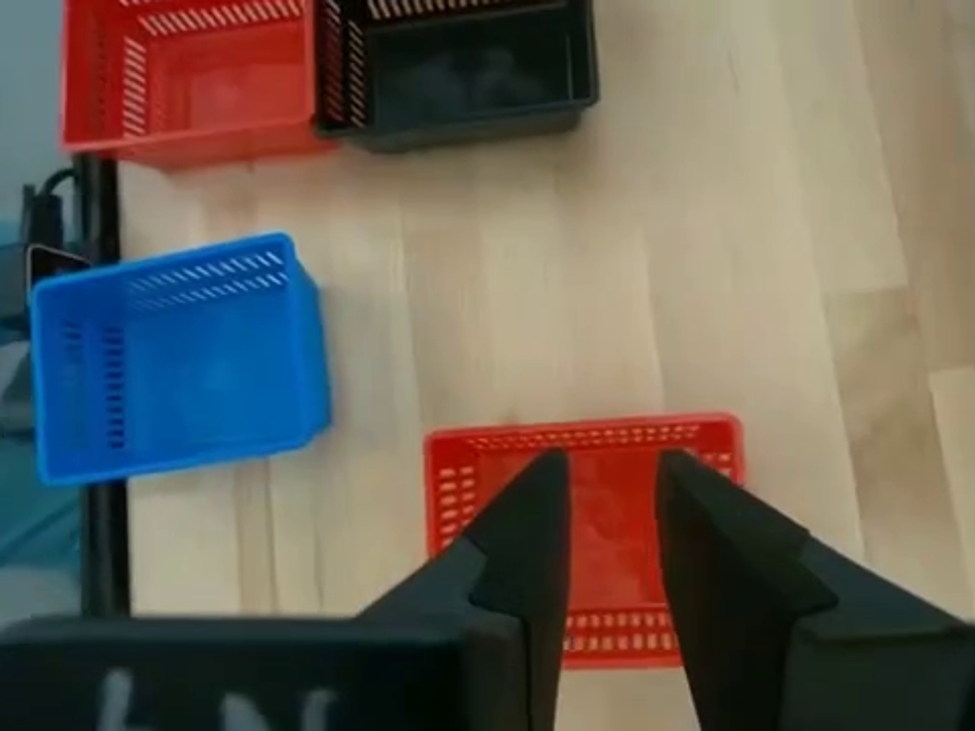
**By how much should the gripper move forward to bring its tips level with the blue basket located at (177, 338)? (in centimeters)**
28.4 centimeters

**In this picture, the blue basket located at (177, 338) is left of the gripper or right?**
Left

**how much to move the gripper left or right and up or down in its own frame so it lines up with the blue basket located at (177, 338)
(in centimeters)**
Left 24.0 centimeters, down 6.8 centimeters

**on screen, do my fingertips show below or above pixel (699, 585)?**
Above

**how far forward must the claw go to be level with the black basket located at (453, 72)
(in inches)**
13.3 inches

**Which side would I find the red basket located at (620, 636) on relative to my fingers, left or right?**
Right

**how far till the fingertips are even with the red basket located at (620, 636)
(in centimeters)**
16.7 centimeters

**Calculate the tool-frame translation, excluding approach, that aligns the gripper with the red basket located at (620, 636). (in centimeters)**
Right 2.4 centimeters, down 18.8 centimeters

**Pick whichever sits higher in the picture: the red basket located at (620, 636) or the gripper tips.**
The gripper tips

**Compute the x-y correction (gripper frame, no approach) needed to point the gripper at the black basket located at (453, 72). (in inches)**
Left 2.8 inches, up 3.3 inches

